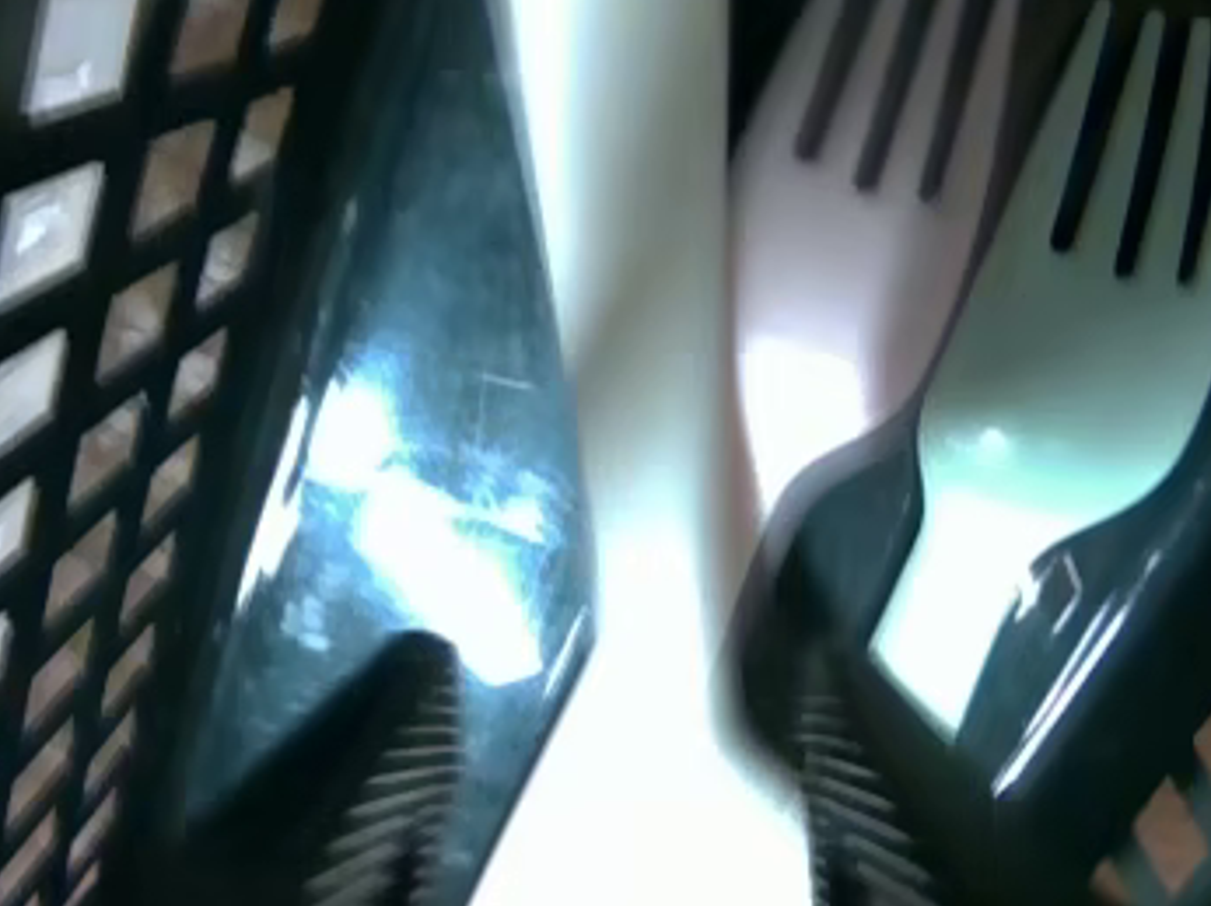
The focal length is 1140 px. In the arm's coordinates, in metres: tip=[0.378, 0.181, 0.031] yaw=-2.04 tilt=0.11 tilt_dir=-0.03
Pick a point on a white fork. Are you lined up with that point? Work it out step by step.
White fork: at (855, 253)
Going straight down, the gripper lands at: (639, 504)
Error right in the picture ≈ 0.020 m
Error up in the picture ≈ 0.035 m
Picture right, in the arm's axes = (cos(yaw), sin(yaw)) = (cos(-2.04), sin(-2.04)) = (-0.452, -0.892)
Picture up, in the arm's axes = (-sin(yaw), cos(yaw)) = (0.892, -0.452)
Move = error right × picture right + error up × picture up = 0.020 × (-0.452, -0.892) + 0.035 × (0.892, -0.452) = (0.022, -0.034) m
Target = tip + move = (0.378, 0.181) + (0.022, -0.034) = (0.400, 0.147) m
Distance to move = √(0.022² + (-0.034)²) = 0.040 m
Lined up (within 0.02 m)? 0.040 ≥ 0.02, so no
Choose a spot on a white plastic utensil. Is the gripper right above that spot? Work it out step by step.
White plastic utensil: at (1065, 400)
Going straight down, the gripper lands at: (639, 504)
Error right in the picture ≈ 0.041 m
Error up in the picture ≈ 0.020 m
Picture right, in the arm's axes = (cos(yaw), sin(yaw)) = (cos(-2.04), sin(-2.04)) = (-0.452, -0.892)
Picture up, in the arm's axes = (-sin(yaw), cos(yaw)) = (0.892, -0.452)
Move = error right × picture right + error up × picture up = 0.041 × (-0.452, -0.892) + 0.020 × (0.892, -0.452) = (-0.001, -0.046) m
Target = tip + move = (0.378, 0.181) + (-0.001, -0.046) = (0.377, 0.135) m
Distance to move = √((-0.001)² + (-0.046)²) = 0.046 m
Lined up (within 0.02 m)? 0.046 ≥ 0.02, so no
